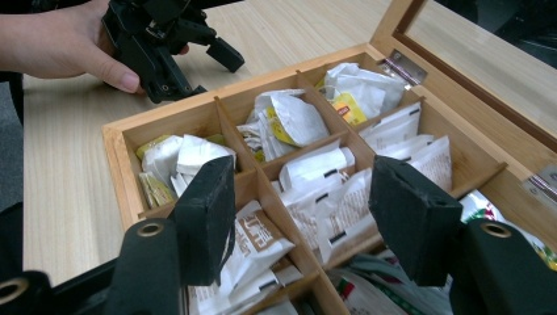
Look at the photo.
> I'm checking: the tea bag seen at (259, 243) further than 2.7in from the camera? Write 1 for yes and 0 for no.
1
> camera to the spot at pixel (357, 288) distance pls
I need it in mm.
About 138mm.
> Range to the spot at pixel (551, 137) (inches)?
About 6.7in.
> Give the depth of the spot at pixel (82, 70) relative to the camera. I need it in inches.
About 9.6in.
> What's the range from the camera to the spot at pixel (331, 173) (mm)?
About 186mm.
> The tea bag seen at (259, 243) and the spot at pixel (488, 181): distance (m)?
About 0.153m.
